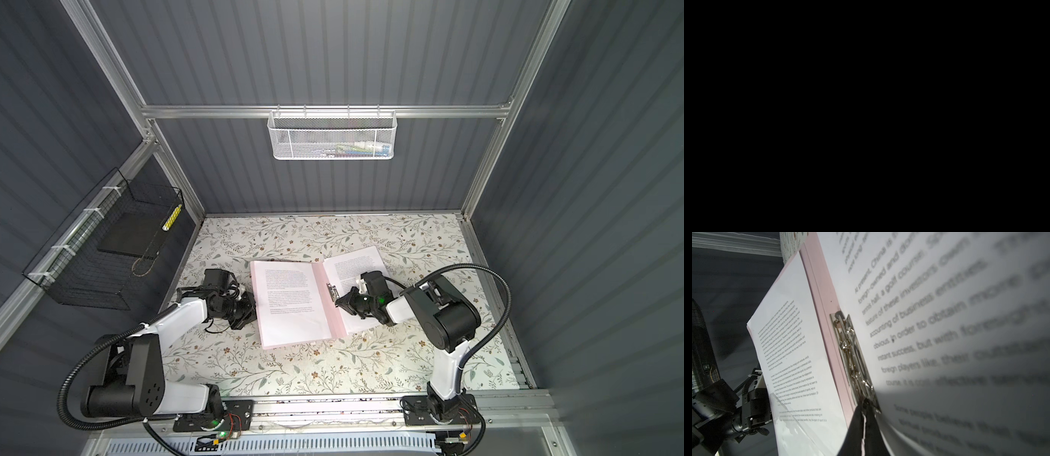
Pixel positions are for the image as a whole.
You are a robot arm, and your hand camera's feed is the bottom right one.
If the end effector should aim straight at the metal clip located at 849,348, what in-plane move is needed?
A) 1.2 cm left, 3.5 cm down
B) 1.2 cm left, 3.5 cm up
B

please estimate depth for the metal clip located at 849,348
A) 16.8 cm
B) 10.7 cm
B

